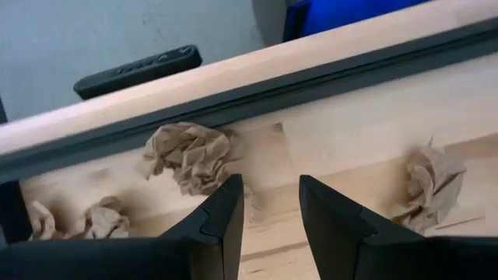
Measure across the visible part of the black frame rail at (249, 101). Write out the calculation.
True size ≈ 2.0 cm
Opposite edges: (245, 86), (253, 116)
Size in pixels = √((253 - 245)² + (116 - 86)²) = 31 px
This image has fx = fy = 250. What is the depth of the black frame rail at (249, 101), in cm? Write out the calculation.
Distance = focal length · true size / size in pixels = 250 · 2.0 / 31 = 16.1 cm
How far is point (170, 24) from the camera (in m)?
0.950
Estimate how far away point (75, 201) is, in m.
0.191
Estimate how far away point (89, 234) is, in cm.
17.2
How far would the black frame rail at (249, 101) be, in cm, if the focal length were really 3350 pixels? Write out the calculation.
Distance = focal length · true size / size in pixels = 3350 · 2.0 / 31 = 216.1 cm
